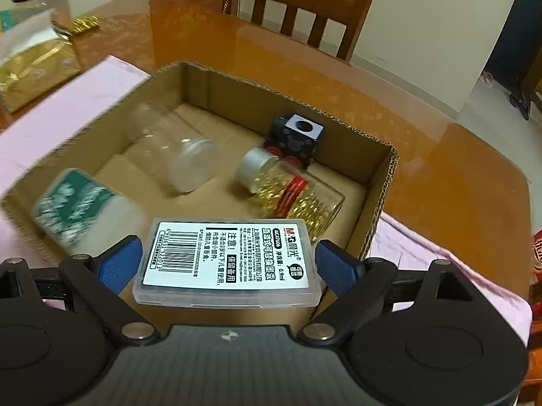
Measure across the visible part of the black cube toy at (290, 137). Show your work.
True size ~ 5.0 cm
Opposite edges: (270, 128), (317, 149)
Size in pixels = sqrt((317 - 270)**2 + (149 - 128)**2) = 51 px
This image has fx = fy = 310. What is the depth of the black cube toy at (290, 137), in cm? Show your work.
Depth = focal length * true size / size in pixels = 310 * 5.0 / 51 = 30.4 cm
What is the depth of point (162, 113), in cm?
28.3
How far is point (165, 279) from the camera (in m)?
0.123
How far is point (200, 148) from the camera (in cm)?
25.9
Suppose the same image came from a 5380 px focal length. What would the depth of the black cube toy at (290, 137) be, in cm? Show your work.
Depth = focal length * true size / size in pixels = 5380 * 5.0 / 51 = 527.5 cm
